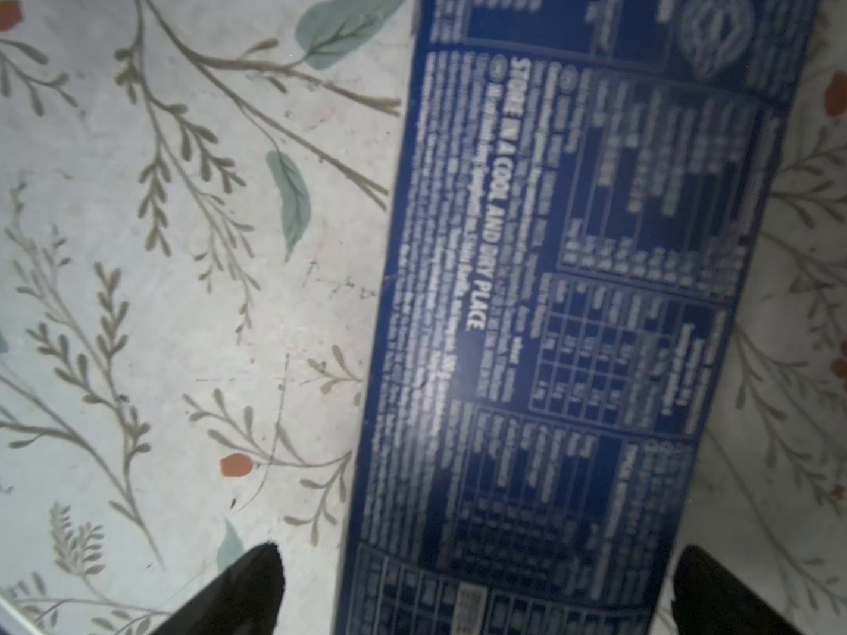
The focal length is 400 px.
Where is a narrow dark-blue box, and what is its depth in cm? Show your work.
Pixel: (545, 332)
Opposite edges: (378, 322), (719, 369)
Apparent size = sqrt((719 - 378)^2 + (369 - 322)^2) = 344 px
Actual size ≈ 6.5 cm
Depth = focal length * actual size / apparent size = 400 * 6.5 / 344 = 7.6 cm
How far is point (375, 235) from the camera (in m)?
0.108
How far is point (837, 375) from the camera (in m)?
0.103
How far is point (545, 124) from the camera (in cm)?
6.8
